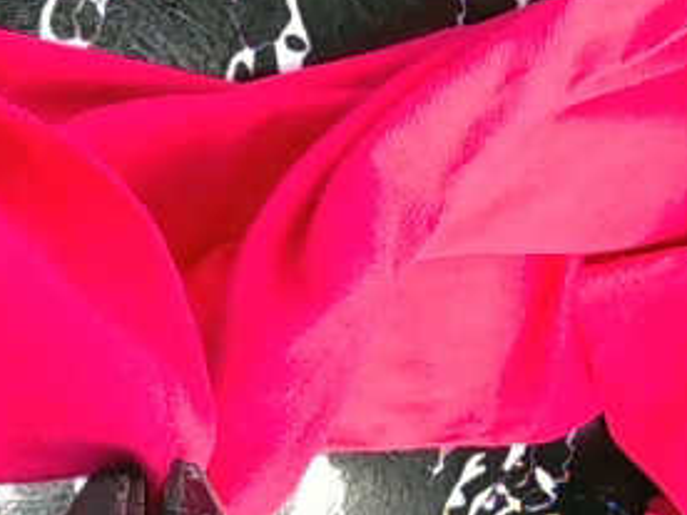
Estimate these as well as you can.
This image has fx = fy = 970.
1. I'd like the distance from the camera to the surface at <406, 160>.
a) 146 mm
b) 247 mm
b) 247 mm
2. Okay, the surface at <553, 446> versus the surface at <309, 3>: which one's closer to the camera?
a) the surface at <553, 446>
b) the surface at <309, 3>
b) the surface at <309, 3>
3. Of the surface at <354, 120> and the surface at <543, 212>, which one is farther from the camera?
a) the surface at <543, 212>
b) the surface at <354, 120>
a) the surface at <543, 212>
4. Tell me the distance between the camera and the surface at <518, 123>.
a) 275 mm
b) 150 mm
a) 275 mm
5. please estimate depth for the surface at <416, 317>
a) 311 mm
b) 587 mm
a) 311 mm
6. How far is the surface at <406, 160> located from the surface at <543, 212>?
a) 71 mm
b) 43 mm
a) 71 mm
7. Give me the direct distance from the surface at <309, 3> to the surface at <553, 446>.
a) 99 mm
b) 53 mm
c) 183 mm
c) 183 mm
